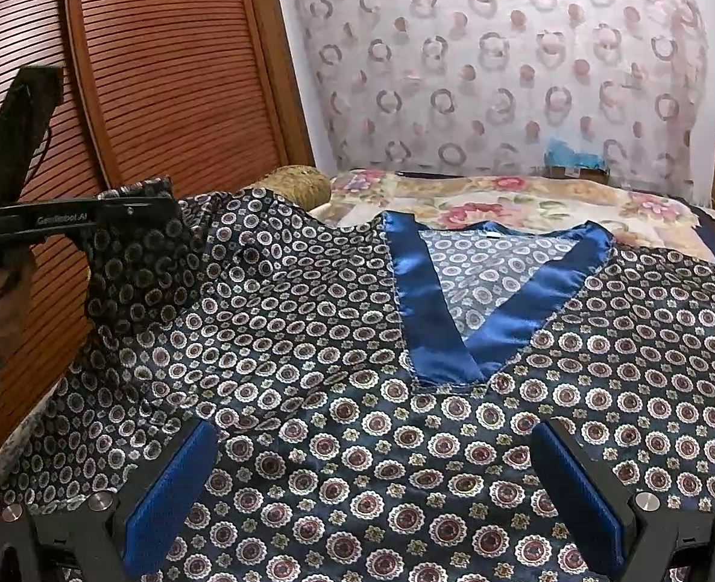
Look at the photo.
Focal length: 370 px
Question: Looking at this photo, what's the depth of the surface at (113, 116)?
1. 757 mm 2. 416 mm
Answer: 1

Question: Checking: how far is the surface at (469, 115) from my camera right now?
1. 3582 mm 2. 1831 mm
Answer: 2

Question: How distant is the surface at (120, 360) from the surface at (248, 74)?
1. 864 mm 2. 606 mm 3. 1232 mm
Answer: 3

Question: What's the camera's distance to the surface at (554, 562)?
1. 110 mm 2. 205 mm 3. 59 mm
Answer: 1

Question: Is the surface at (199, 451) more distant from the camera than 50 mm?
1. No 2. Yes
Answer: 2

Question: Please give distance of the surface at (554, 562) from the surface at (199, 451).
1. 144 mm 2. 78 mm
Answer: 1

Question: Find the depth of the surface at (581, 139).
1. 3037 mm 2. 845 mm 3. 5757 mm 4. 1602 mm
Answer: 4

